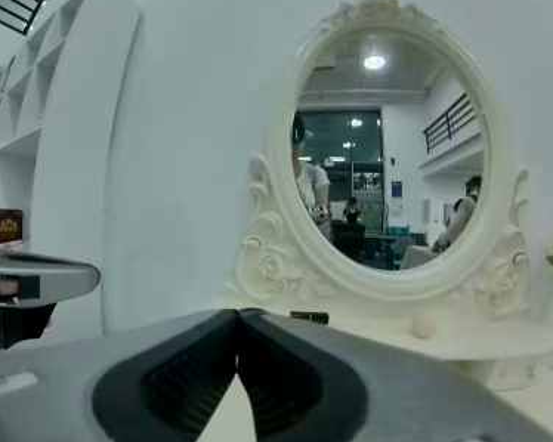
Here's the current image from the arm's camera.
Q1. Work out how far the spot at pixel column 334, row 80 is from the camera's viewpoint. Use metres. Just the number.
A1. 0.485

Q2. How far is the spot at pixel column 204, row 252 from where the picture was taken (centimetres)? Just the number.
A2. 55.1

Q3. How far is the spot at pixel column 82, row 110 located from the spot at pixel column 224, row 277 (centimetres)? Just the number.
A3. 68.0

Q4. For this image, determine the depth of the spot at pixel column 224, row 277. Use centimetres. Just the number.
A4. 54.0

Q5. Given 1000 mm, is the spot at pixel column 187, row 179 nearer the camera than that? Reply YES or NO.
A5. YES.

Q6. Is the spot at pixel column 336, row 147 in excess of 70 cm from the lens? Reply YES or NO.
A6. NO.

